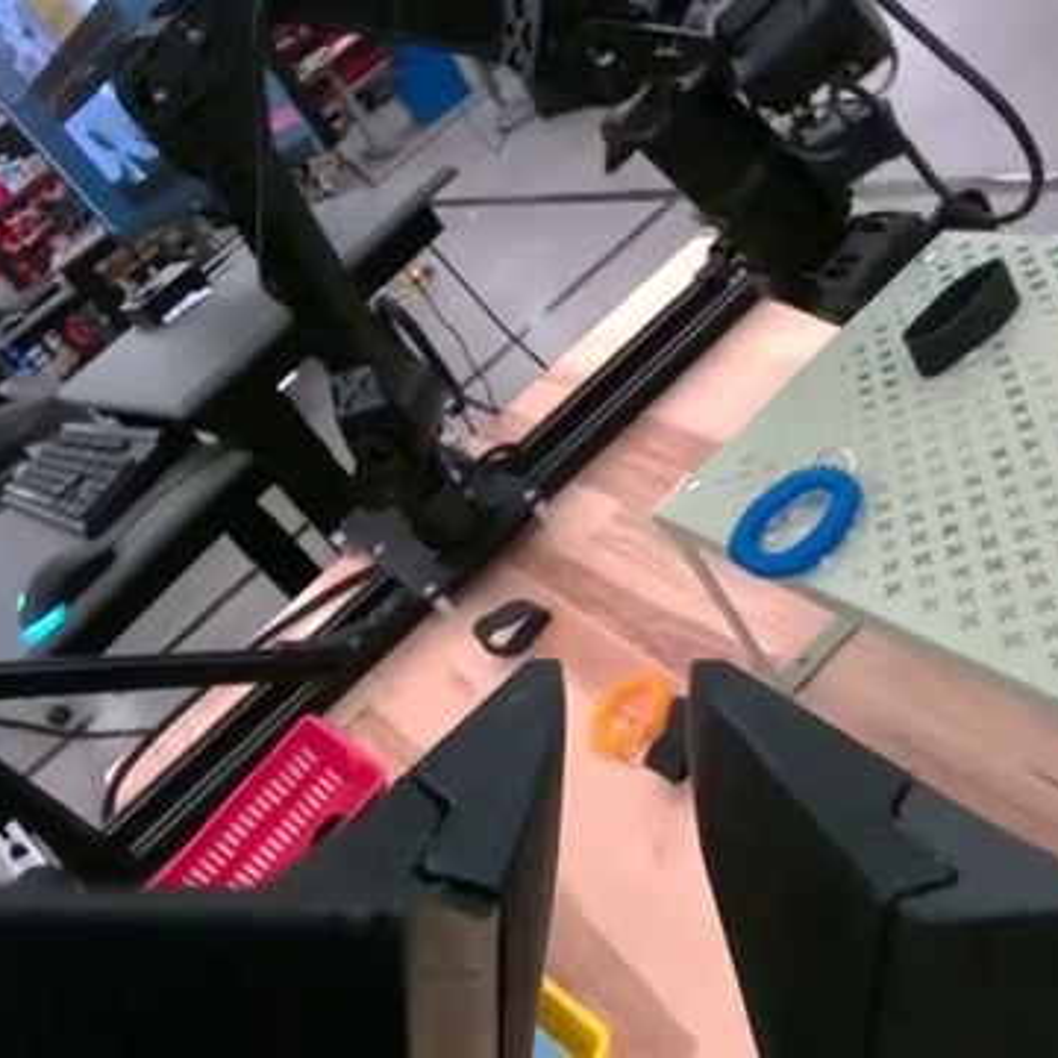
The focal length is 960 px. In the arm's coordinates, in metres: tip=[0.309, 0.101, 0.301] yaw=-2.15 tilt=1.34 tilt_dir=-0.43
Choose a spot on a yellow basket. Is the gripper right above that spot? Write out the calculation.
Yellow basket: pixel (565, 1015)
Where the gripper would land: below the picture
Offset right in the picture ≈ -0.158 m
Offset up in the picture ≈ 0.117 m
Picture right, in the arm's axes = (cos(yaw), sin(yaw)) = (cos(-2.15), sin(-2.15)) = (-0.547, -0.837)
Picture up, in the arm's axes = (-sin(yaw), cos(yaw)) = (0.837, -0.547)
Move = offset right × picture right + offset up × picture up = -0.158 × (-0.547, -0.837) + 0.117 × (0.837, -0.547) = (0.184, 0.068) m
Goal = tip + move = (0.309, 0.101) + (0.184, 0.068) = (0.493, 0.169) m
Length of the move = √(0.184² + 0.068²) = 0.196 m
Lined up (within 0.02 m)? 0.196 ≥ 0.02, so no
